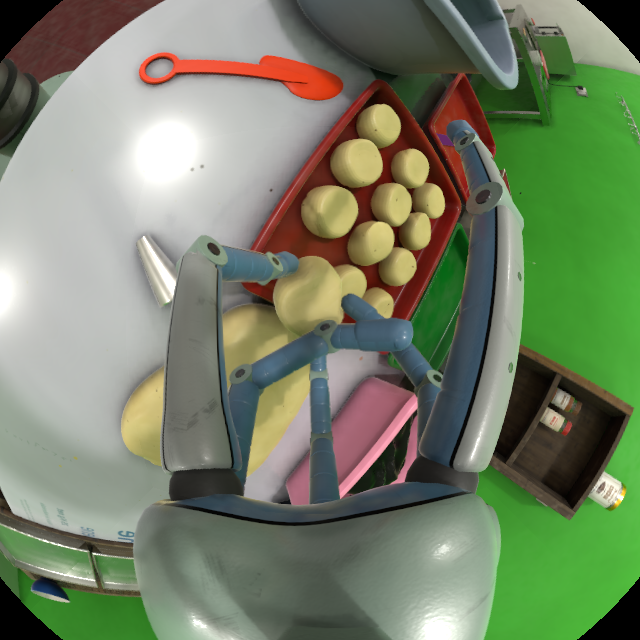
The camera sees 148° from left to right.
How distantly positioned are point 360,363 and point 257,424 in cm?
18.6

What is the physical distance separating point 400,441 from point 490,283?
47.4cm

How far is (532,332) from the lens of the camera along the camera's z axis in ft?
1.940

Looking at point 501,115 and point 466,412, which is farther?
point 501,115

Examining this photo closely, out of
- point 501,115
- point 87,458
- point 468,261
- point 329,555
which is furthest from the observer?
point 501,115

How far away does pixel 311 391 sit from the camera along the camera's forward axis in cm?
16.5

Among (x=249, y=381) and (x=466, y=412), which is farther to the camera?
(x=249, y=381)

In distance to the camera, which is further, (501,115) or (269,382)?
(501,115)

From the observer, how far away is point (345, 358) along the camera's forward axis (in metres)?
0.341

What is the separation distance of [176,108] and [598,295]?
107.4 cm

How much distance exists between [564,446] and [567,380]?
0.210 metres

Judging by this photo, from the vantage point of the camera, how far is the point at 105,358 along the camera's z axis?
16.6 cm

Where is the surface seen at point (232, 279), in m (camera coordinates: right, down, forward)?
(-0.034, -0.016, 0.092)

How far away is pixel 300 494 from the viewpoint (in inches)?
13.15

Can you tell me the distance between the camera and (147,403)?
0.584 feet

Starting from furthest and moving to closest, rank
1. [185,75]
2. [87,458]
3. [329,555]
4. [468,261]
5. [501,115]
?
[501,115] → [87,458] → [185,75] → [468,261] → [329,555]

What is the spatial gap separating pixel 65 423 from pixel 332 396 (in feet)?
1.188

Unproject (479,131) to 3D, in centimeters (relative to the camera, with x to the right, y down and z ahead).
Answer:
(32.7, -38.7, 32.7)

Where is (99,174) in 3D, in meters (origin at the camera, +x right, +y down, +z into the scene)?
(-0.172, -0.113, 0.113)

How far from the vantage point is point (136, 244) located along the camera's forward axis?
14.8 centimetres

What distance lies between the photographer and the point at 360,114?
200mm

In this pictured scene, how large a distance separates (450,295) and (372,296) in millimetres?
256

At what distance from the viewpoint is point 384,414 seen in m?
0.308
